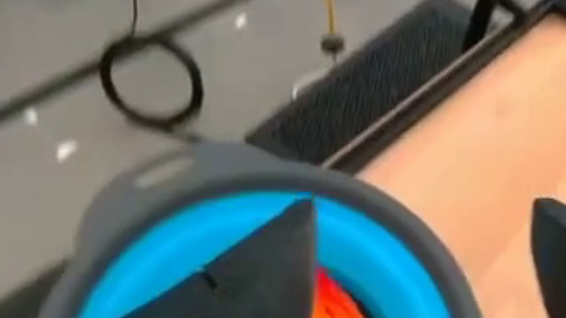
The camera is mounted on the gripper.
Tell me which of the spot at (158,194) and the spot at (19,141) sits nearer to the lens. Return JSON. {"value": "spot at (158,194)"}
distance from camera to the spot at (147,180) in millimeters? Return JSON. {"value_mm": 304}
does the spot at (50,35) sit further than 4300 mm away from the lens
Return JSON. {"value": false}
